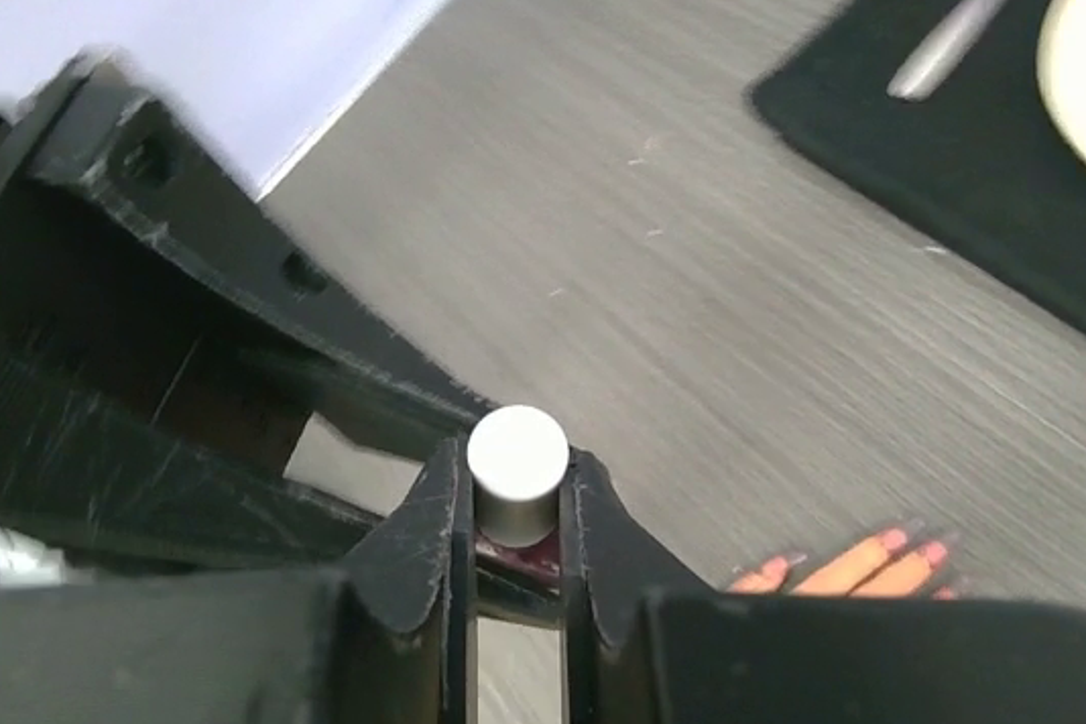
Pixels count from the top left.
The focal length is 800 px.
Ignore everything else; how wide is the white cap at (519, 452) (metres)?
The white cap at (519, 452) has a width of 0.014 m.
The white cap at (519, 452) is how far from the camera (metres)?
The distance between the lens and the white cap at (519, 452) is 0.122 m.
